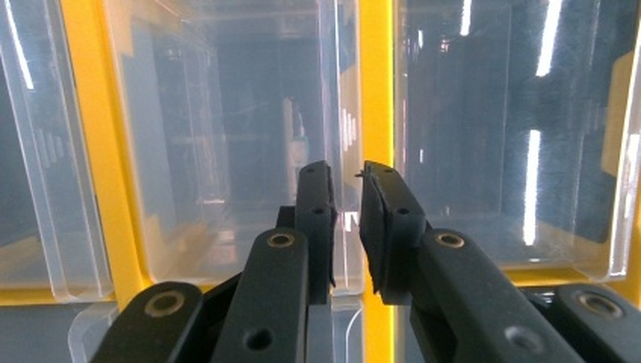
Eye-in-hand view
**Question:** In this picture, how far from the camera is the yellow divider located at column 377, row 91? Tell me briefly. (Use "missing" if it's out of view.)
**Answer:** Roughly 0.103 m from the viewpoint.

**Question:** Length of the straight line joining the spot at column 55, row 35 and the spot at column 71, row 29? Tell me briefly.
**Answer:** Straight line: 0.005 m.

